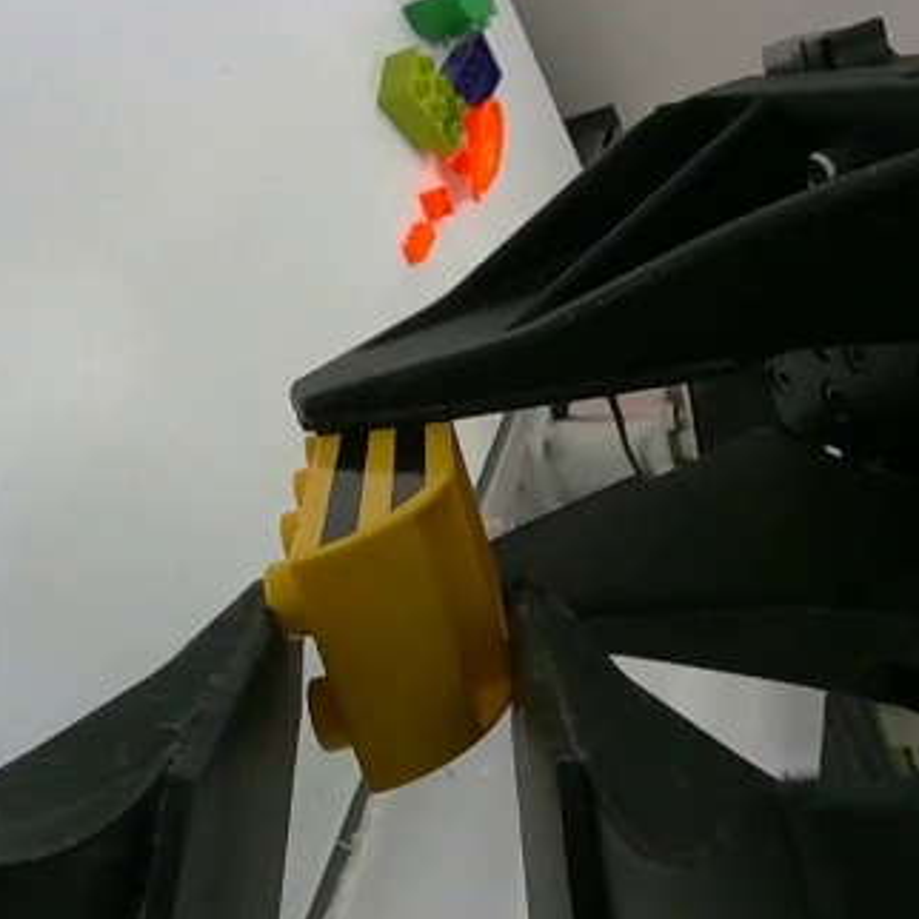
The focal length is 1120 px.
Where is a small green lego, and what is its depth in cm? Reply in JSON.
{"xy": [420, 98], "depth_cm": 55.2}
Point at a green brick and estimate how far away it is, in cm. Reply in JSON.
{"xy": [452, 12], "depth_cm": 58.5}
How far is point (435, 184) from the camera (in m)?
0.590
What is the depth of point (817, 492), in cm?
16.7
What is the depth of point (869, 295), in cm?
11.9
